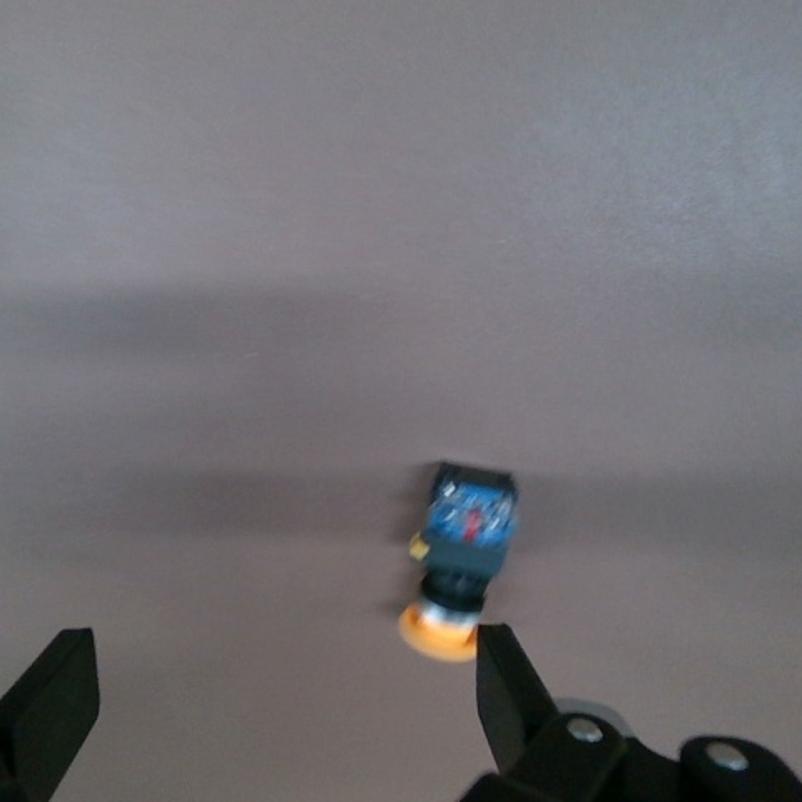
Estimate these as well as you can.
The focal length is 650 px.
- In the left-right direction, how far is the yellow button at (458, 558) from the fingers? I need it in centimetres. Just the number. Positive means right.
= 6.6
- Distance from the jaw tips to the yellow button at (458, 558) along the approach axis? I need it in centimetres. Just the number.
= 10.4
